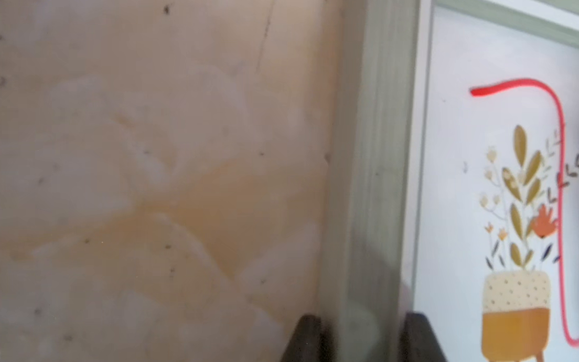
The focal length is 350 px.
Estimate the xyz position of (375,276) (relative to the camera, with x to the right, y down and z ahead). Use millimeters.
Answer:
(23, 23, 93)

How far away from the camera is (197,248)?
101 millimetres

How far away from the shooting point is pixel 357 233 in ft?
0.30

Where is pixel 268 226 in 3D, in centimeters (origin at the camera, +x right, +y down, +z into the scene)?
(-0.5, 1.1, 10.4)

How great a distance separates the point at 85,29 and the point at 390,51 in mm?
77

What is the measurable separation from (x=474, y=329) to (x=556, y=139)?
70 mm

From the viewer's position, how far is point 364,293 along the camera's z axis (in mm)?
92

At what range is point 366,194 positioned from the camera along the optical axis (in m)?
0.09

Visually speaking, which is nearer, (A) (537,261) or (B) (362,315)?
(B) (362,315)

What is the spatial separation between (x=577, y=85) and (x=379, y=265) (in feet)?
0.34

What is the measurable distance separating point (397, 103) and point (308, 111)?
0.03 m

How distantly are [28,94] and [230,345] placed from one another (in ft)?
0.25

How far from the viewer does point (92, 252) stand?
9.7 cm

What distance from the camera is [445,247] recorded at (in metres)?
0.11

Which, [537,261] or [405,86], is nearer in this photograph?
[405,86]

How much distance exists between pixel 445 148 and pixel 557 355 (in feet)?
0.28

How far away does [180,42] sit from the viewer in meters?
0.10

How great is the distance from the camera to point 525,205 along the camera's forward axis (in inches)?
4.44

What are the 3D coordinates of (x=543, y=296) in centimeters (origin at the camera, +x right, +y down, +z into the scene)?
(9.0, 3.9, 11.6)

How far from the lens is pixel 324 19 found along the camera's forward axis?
0.10m
